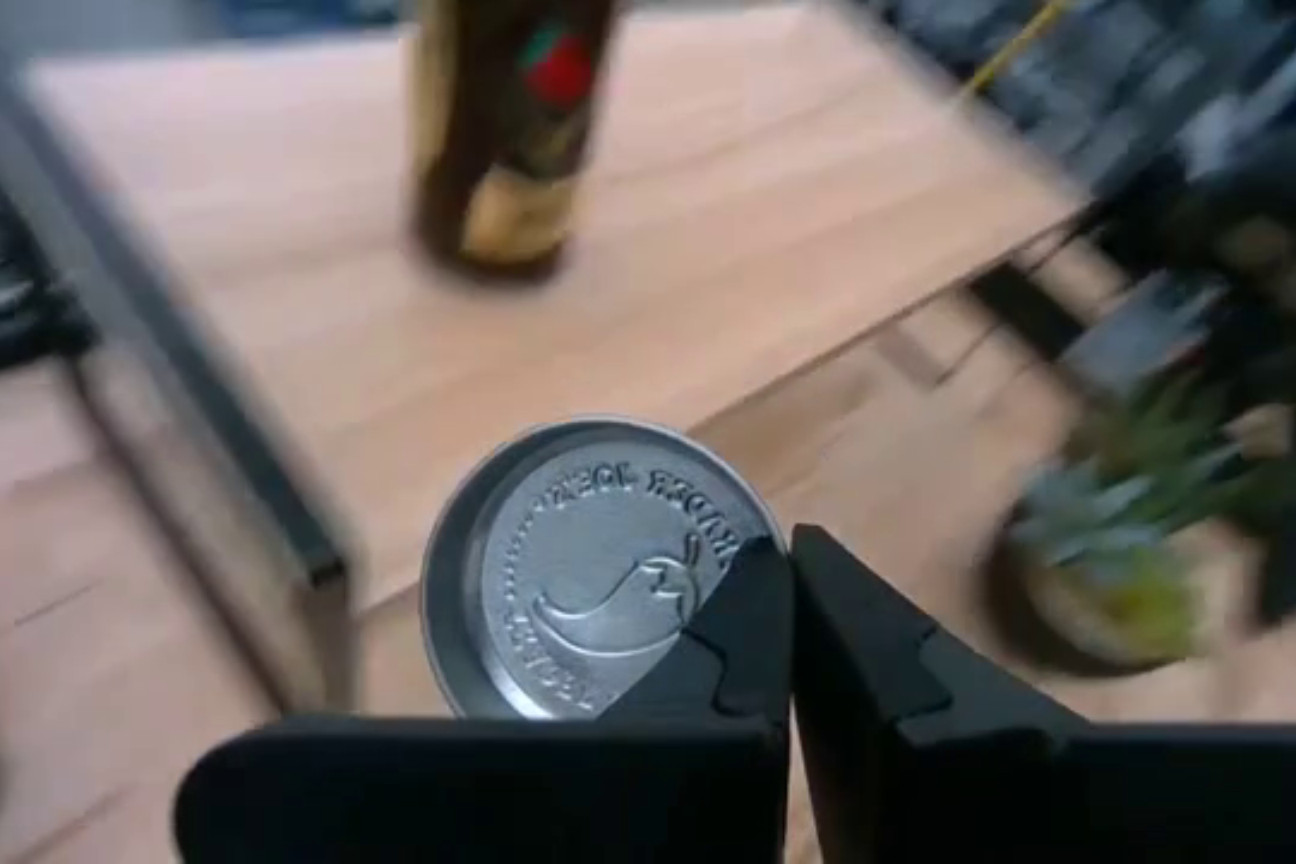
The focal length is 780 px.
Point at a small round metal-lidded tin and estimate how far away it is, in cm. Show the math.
Location: (596, 526)
Edge pixels: (442, 687), (692, 442)
Span in the image = √((692 − 442)² + (687 − 442)²) = 350 px
Actual span ≈ 4.8 cm
Distance from the camera = focal length × actual span / span in the image = 780 × 4.8 / 350 = 10.7 cm
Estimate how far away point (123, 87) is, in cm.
22.6
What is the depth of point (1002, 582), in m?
0.379
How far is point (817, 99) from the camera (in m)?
0.374
